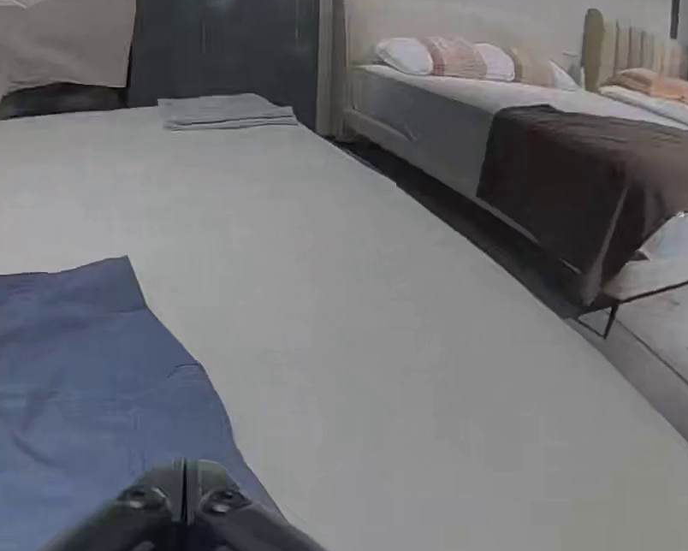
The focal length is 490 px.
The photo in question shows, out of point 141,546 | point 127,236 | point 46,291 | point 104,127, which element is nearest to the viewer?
point 141,546

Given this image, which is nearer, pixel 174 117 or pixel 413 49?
pixel 174 117

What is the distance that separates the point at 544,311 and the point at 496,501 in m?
0.255

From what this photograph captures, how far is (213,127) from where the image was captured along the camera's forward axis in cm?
97.3

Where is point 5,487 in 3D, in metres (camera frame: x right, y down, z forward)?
(-0.183, 0.127, 0.212)

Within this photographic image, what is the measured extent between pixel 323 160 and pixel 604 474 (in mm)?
665

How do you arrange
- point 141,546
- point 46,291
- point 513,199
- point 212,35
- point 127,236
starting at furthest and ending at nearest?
point 212,35 > point 513,199 > point 127,236 > point 46,291 > point 141,546

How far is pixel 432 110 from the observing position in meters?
2.109

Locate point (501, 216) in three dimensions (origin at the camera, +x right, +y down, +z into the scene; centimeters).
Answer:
(58.7, -20.7, 175.6)

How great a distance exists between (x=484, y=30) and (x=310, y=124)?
139.4 cm

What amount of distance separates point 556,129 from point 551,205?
0.249 metres

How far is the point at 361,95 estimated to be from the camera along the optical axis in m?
2.732

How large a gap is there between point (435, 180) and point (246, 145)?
4.944 ft

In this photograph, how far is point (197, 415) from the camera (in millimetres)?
296

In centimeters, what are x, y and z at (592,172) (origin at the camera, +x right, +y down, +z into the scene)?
(76.4, -28.9, 135.9)

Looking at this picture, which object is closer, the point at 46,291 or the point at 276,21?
the point at 46,291

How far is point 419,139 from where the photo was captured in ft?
7.290

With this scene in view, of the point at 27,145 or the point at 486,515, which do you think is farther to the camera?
the point at 27,145

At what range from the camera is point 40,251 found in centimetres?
45.4

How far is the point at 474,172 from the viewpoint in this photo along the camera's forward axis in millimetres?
1878

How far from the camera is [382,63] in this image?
2.779m

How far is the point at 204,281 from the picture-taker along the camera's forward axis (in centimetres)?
44.9

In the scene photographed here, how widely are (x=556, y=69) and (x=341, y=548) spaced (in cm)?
348.8
